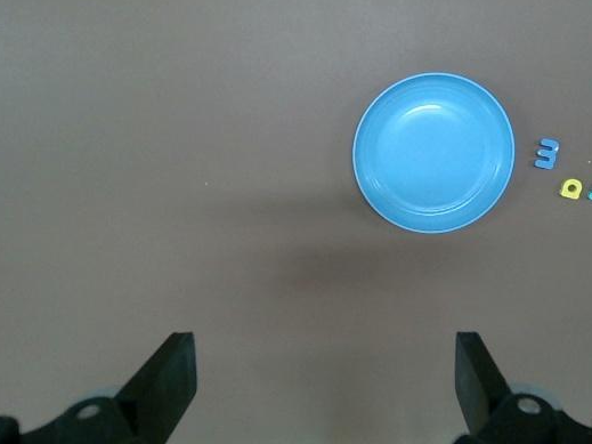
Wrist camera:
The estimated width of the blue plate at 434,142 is 20 centimetres.
